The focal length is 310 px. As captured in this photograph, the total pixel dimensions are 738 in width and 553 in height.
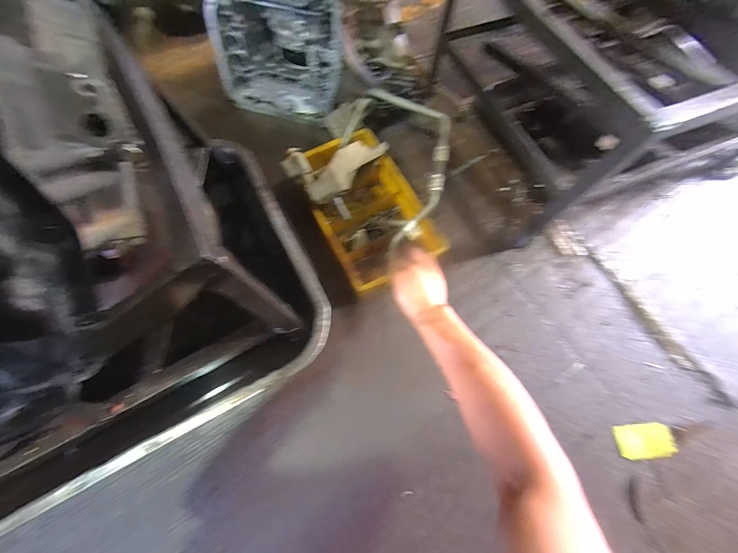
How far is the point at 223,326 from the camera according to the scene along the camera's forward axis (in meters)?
0.543

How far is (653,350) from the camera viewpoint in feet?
2.036

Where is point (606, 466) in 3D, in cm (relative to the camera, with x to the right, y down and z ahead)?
(41.5, 33.2, 54.4)

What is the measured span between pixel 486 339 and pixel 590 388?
20.6 centimetres

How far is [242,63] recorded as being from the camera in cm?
83.1

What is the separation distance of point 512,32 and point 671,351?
79.5 centimetres

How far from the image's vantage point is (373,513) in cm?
54.0

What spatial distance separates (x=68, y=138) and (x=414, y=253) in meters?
0.445

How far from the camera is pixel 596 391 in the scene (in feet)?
1.932

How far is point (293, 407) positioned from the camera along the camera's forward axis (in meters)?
0.602

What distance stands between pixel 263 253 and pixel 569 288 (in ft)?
2.478

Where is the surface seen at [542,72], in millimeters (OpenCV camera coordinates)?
(429, -505, 772)

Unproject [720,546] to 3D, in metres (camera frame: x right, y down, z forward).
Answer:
(0.570, 0.438, 0.506)

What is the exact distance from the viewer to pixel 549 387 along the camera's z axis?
59.5 cm

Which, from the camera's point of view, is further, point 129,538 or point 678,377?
point 678,377

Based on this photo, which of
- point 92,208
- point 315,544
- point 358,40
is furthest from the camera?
point 358,40

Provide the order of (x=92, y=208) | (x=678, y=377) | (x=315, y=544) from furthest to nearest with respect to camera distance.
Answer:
(x=678, y=377) > (x=315, y=544) > (x=92, y=208)

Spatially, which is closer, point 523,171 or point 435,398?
point 435,398

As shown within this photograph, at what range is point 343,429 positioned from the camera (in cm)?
59.2

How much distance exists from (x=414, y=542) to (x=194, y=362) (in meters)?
0.466

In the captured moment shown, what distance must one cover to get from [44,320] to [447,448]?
0.587 metres

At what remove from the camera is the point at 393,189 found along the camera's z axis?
0.706 metres
